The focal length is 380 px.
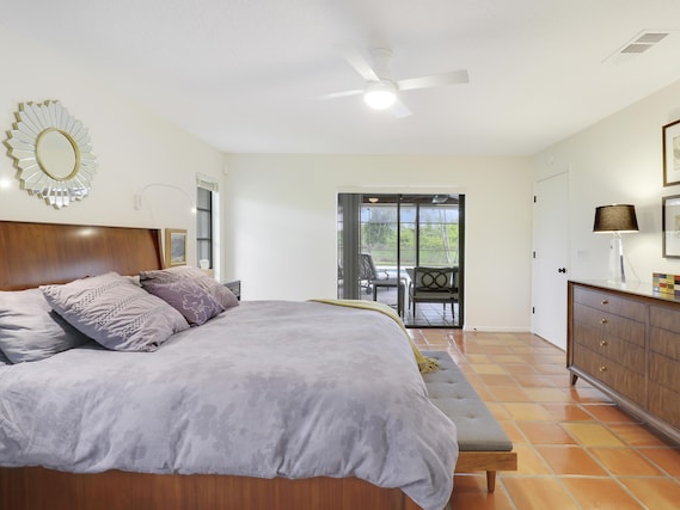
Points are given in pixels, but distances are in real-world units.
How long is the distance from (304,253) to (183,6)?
11.4 feet

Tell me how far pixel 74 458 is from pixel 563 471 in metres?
2.31

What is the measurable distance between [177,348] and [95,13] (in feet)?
5.88

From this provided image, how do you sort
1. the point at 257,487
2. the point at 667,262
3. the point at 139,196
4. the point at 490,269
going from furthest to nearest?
the point at 490,269 > the point at 139,196 > the point at 667,262 > the point at 257,487

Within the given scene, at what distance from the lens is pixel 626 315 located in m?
2.50

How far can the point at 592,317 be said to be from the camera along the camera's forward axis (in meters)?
2.90

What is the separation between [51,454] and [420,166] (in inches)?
184

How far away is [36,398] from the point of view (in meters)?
1.50

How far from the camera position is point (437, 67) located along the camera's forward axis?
2.56m

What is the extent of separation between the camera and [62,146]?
2.53 meters

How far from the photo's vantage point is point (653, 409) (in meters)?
2.27

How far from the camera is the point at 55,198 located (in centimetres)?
249

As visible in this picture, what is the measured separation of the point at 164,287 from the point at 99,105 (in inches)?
62.1

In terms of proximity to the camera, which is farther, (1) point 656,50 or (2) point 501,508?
(1) point 656,50

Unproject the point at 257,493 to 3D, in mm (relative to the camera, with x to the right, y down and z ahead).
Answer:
(-313, 912, 1470)

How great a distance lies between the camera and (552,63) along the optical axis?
8.08 feet

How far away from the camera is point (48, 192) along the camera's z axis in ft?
8.00

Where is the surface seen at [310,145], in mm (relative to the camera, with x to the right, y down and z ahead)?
(-363, -1355, 4714)

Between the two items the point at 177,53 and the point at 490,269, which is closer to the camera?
the point at 177,53

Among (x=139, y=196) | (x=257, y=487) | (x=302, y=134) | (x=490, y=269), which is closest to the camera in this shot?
(x=257, y=487)

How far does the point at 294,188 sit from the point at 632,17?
12.8 ft

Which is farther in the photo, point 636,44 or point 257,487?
point 636,44

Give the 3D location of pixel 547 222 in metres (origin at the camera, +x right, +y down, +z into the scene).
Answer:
(2.56, -0.40, 4.62)
